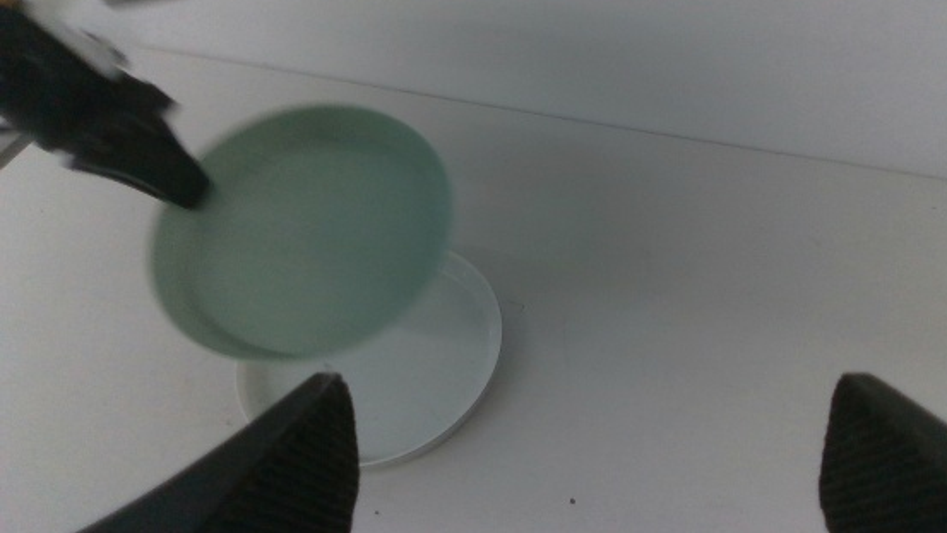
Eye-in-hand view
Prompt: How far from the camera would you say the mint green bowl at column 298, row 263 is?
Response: The z-distance from the camera to the mint green bowl at column 298, row 263 is 47.8 centimeters.

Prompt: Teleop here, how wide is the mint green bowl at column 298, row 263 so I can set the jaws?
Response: The width of the mint green bowl at column 298, row 263 is 18.0 centimeters.

